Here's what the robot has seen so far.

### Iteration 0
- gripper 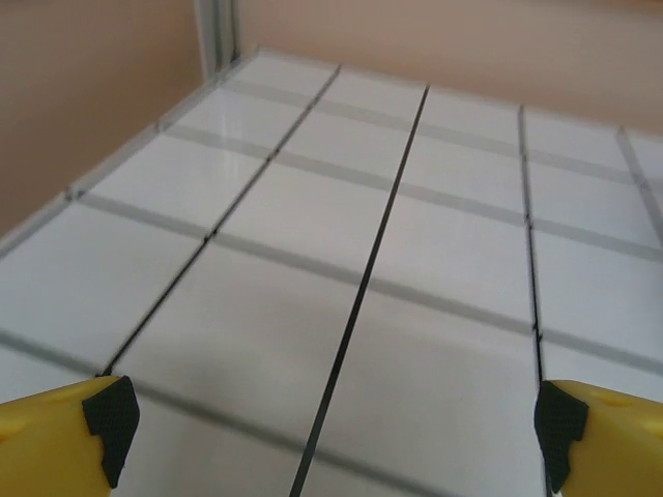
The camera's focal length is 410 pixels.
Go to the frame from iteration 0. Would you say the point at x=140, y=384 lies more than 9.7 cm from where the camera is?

yep


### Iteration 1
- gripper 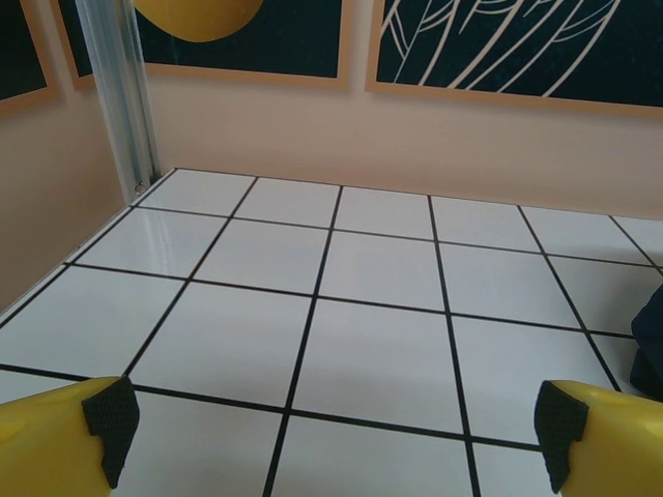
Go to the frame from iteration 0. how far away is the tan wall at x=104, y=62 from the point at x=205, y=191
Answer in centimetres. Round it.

15

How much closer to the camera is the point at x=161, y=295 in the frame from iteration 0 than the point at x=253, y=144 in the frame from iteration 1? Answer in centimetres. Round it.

26

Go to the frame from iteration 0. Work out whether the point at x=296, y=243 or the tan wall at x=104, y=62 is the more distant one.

tan wall at x=104, y=62

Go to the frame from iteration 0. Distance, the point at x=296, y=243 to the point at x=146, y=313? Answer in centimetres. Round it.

10

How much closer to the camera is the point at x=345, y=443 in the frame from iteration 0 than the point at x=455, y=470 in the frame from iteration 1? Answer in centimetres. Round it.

3

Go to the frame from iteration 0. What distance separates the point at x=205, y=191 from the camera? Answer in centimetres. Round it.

29

